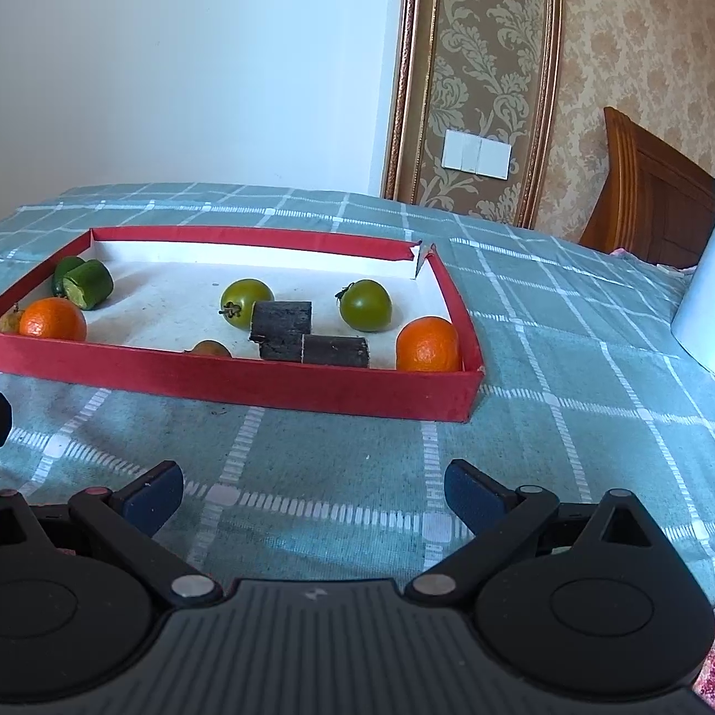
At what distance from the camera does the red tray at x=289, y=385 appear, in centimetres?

19.9 centimetres

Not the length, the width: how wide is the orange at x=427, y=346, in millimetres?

33 millimetres

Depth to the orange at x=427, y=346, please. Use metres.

0.205 metres

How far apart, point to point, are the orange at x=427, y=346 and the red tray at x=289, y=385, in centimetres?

7.2 centimetres

